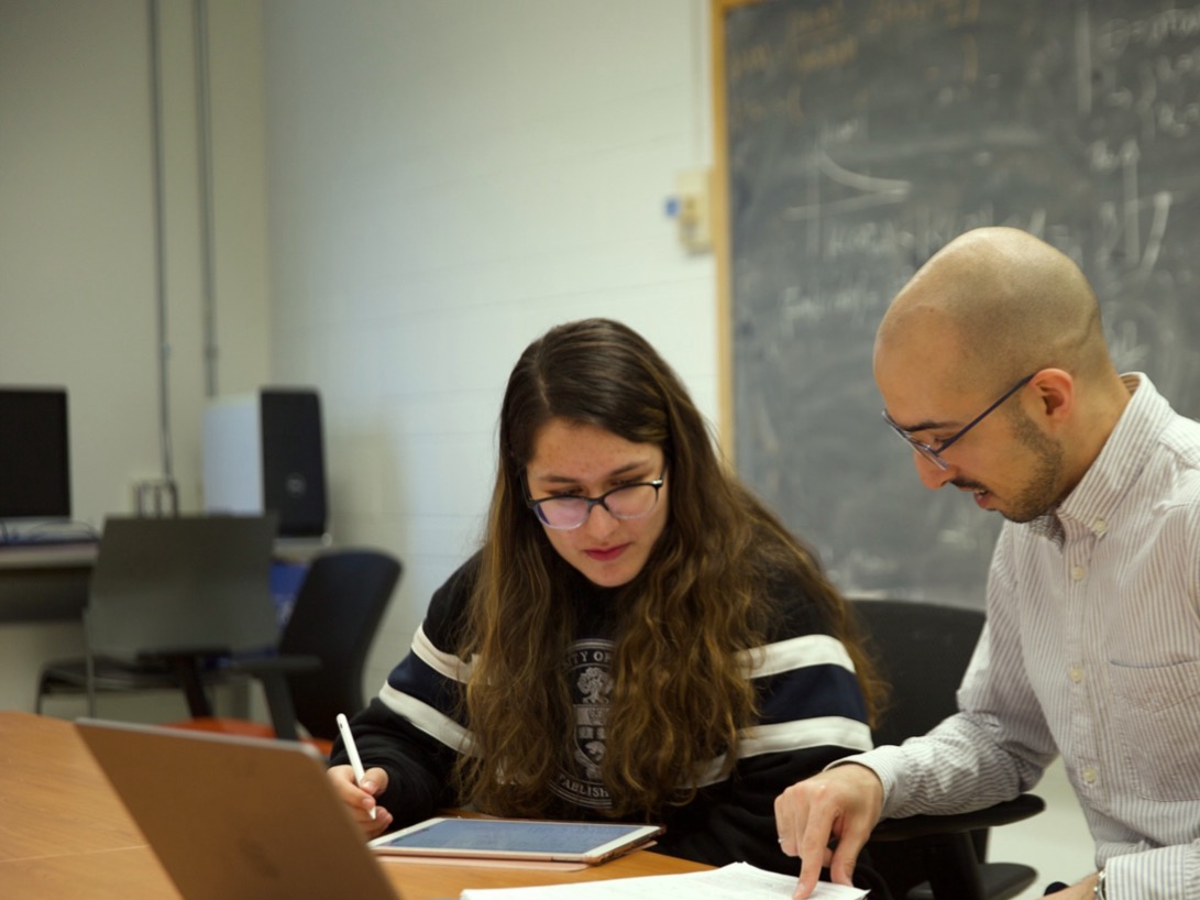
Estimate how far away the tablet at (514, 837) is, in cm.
145.4
